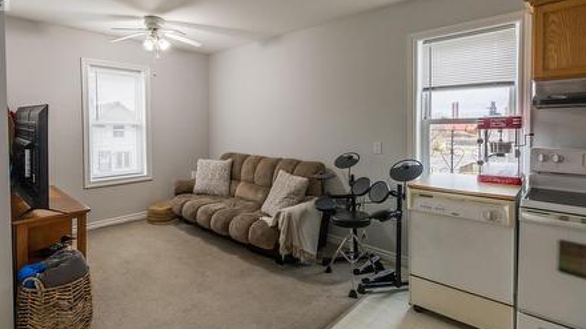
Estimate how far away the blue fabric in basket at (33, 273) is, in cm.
198.7
